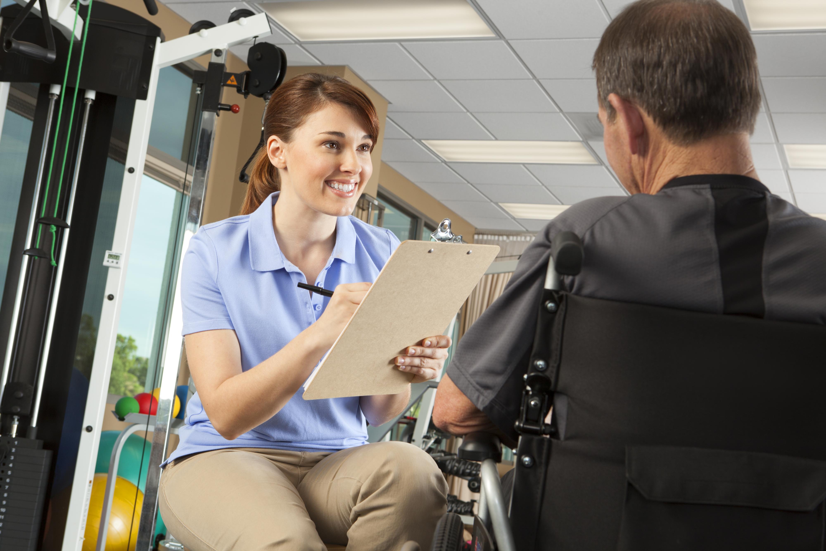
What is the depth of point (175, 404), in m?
2.535
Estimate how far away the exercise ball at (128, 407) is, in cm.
261.1
